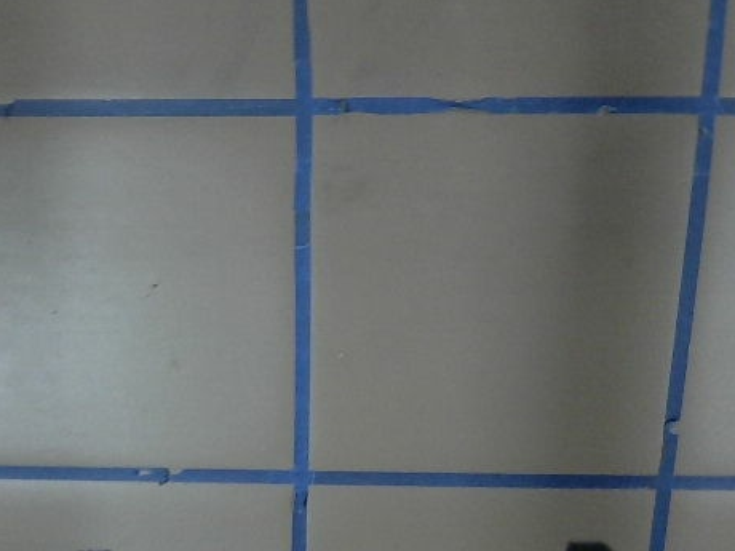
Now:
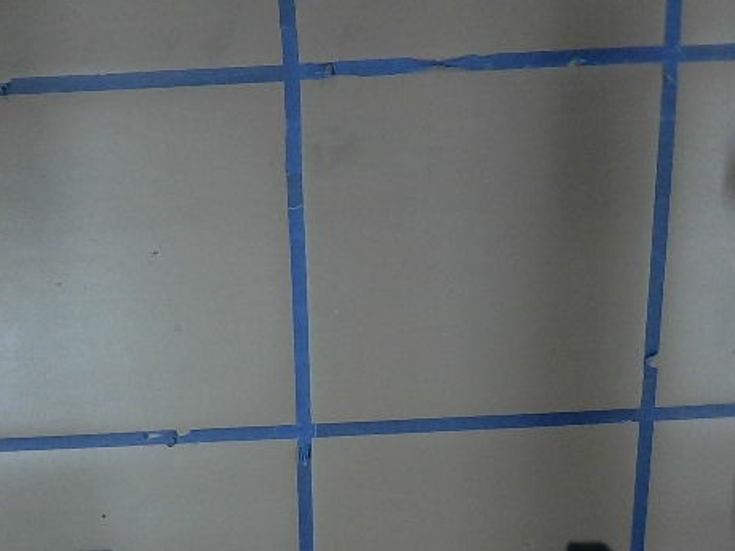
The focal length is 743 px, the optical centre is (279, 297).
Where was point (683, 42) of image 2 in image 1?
[721, 93]
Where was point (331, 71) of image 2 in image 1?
[345, 107]
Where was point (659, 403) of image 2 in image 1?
[678, 471]
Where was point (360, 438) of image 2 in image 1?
[358, 488]
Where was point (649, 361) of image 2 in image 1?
[670, 427]
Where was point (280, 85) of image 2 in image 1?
[292, 119]
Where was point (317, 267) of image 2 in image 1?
[321, 309]
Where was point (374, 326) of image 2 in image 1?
[379, 374]
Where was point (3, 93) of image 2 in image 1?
[6, 114]
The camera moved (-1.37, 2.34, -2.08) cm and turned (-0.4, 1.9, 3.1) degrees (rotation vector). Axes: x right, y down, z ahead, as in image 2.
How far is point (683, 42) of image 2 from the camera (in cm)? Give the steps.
Match in image 1: (721, 93)
Lens distortion: small
Without the rotation = (721, 93) rotated by (0.4, -1.9, -3.1) degrees = (678, 69)
Disparity in y = 69 - 42 = 27 px
Pixels from centre = 69 - 297 = -228 px
Depth = (focal length * move down - pixels from centre * move ahead) / disparity = (743 * 2.34 - (-228) * (-2.08)) / 27 = (1738.62 - 474.24) / 27 = 1264.38 / 27 = 46.8 cm
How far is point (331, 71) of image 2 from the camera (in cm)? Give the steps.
Match in image 1: (345, 107)
Lens distortion: small
Without the rotation = (345, 107) rotated by (0.4, -1.9, -3.1) degrees = (310, 99)
Disparity in y = 99 - 71 = 28 px
Pixels from centre = 99 - 297 = -198 px
Depth = (focal length * move down - pixels from centre * move ahead) / disparity = (743 * 2.34 - (-198) * (-2.08)) / 28 = (1738.62 - 411.84) / 28 = 1326.78 / 28 = 47.4 cm
